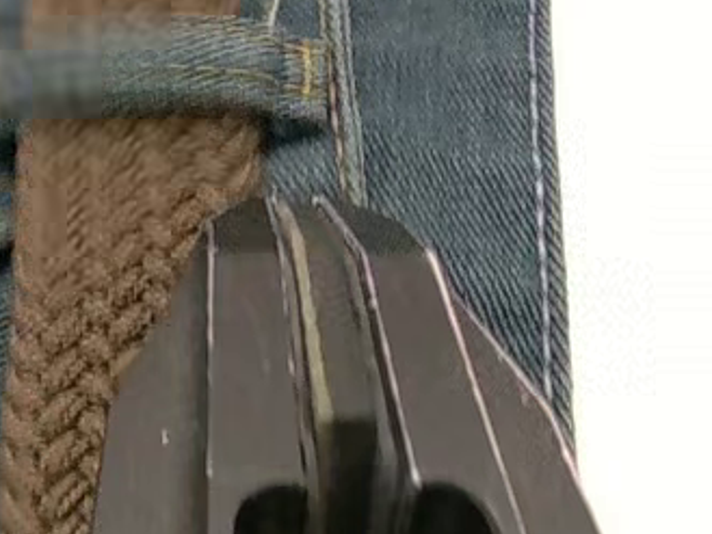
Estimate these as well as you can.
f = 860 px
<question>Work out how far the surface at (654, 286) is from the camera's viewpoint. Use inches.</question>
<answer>4.4 inches, roughly.</answer>
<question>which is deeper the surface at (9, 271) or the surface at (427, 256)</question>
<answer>It's the surface at (9, 271).</answer>
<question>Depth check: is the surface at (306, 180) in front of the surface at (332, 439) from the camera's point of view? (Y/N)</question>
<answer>N</answer>
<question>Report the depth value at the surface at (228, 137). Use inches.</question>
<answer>The depth is 4.0 inches.</answer>
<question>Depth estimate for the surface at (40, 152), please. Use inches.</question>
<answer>Roughly 3.9 inches.</answer>
